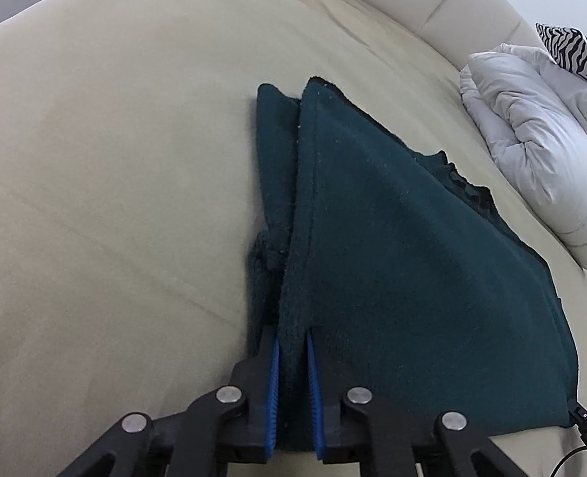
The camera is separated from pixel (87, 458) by 4.6 centimeters.
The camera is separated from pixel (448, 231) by 21.3 centimeters.
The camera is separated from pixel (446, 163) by 32.9 centimeters.
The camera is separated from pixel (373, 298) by 14.9 centimeters.
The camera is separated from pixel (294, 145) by 17.9 centimeters.
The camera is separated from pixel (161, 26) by 21.3 centimeters.
